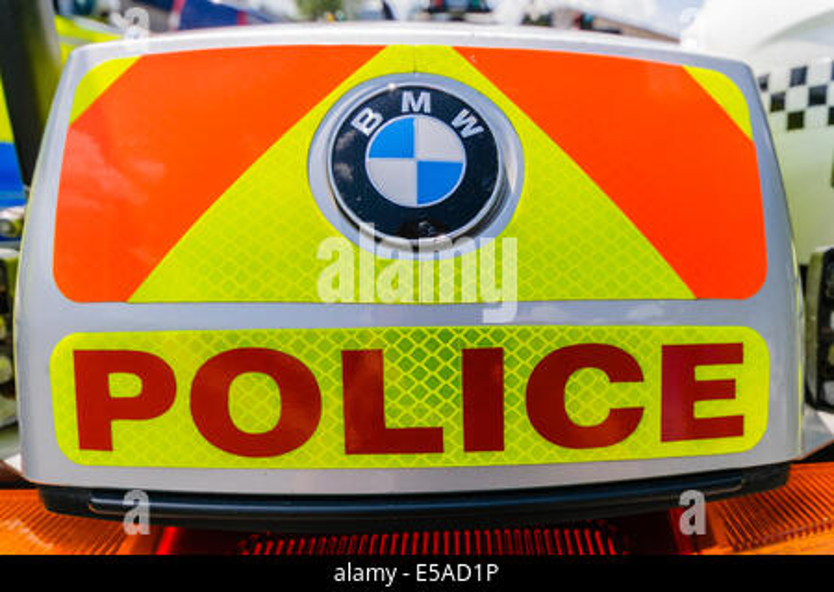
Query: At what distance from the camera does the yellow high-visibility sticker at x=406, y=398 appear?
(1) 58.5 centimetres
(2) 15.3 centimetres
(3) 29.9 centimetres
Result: (3) 29.9 centimetres
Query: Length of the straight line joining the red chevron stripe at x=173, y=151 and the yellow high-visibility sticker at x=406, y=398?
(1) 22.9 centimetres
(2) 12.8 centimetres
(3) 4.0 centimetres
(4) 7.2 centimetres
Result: (2) 12.8 centimetres
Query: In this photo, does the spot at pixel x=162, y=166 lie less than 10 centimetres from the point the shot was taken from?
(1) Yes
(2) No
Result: (2) No
